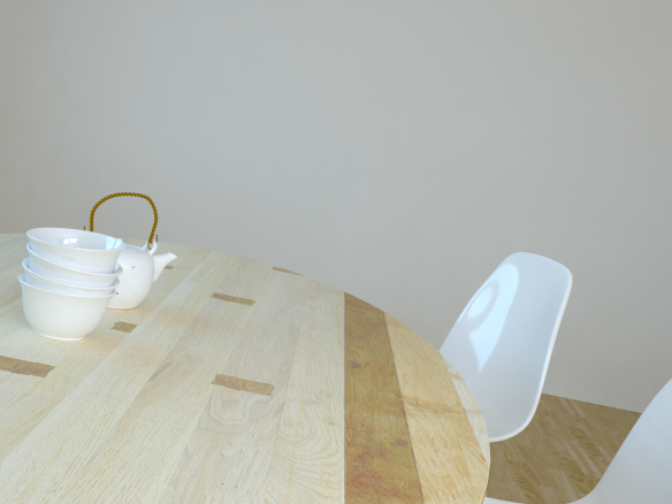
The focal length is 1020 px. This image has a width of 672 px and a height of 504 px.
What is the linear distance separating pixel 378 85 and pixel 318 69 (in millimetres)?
301

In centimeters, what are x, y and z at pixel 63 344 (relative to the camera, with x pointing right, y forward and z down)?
(-42, 156, 14)

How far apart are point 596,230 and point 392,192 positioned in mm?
1026

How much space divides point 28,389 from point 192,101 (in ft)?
12.4

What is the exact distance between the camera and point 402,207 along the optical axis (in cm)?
503

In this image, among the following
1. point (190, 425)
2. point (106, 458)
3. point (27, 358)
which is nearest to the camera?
point (106, 458)

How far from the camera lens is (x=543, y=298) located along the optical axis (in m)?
2.62

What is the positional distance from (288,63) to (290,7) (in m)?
0.27

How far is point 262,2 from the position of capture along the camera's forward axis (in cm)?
491

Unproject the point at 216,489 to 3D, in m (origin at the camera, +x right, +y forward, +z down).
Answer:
(-0.13, 1.11, 0.26)

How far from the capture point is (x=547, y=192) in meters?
5.02

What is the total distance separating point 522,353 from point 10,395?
5.24 ft

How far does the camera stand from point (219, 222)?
5.05 meters

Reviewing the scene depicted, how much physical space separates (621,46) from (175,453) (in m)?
4.23

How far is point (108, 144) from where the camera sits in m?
5.00

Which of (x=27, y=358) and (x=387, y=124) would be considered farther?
(x=387, y=124)

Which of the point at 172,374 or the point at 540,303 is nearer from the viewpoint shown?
the point at 172,374

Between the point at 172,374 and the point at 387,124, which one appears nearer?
the point at 172,374

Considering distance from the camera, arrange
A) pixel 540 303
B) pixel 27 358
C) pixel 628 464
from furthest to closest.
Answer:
pixel 540 303
pixel 628 464
pixel 27 358

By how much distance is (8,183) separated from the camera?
16.5ft

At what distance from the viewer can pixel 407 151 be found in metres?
4.99

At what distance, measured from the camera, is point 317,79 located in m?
4.95

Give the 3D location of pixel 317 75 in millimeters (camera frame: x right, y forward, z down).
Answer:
(-92, 4952, -859)
